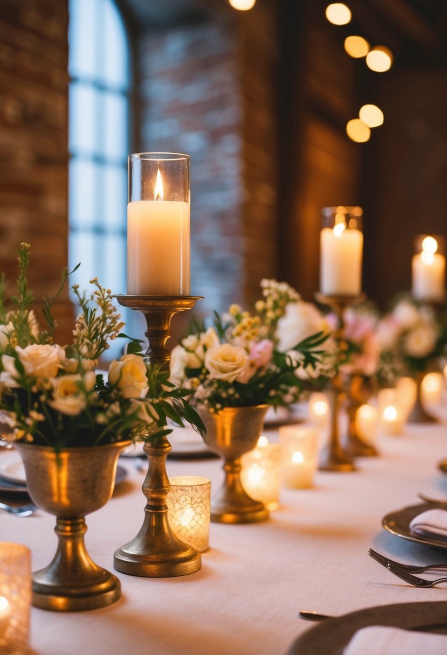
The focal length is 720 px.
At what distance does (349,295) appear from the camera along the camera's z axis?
5.54 feet

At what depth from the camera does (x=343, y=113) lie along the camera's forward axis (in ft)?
16.5

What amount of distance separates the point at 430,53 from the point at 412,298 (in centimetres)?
270

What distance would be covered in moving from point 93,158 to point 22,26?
3.31 ft

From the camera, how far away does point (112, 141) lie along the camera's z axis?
396 cm

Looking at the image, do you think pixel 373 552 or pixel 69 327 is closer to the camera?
pixel 373 552

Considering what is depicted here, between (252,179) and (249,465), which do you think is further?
(252,179)

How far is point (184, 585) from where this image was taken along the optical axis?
0.91m

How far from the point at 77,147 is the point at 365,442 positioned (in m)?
2.53

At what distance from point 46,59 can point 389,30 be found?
9.00ft

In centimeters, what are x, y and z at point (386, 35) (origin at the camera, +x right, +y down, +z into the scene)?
(109, -195, 484)

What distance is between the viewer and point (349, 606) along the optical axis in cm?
85

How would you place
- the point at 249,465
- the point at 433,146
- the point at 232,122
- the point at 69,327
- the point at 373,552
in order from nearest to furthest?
the point at 373,552, the point at 249,465, the point at 69,327, the point at 232,122, the point at 433,146

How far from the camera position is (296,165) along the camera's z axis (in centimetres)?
432

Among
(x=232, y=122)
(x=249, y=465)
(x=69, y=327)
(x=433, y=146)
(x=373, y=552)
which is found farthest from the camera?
(x=433, y=146)

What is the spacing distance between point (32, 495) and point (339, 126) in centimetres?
460

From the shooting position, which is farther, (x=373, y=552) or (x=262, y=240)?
(x=262, y=240)

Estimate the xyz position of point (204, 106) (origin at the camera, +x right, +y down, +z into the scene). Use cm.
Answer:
(-10, -121, 398)

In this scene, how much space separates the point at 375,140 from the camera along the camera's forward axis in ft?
17.3

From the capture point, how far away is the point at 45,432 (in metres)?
0.79

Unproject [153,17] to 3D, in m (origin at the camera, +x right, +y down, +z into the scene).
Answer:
(-0.38, -1.69, 3.96)

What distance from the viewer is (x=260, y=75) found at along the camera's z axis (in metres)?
4.11

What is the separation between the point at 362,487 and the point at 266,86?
3.21 m
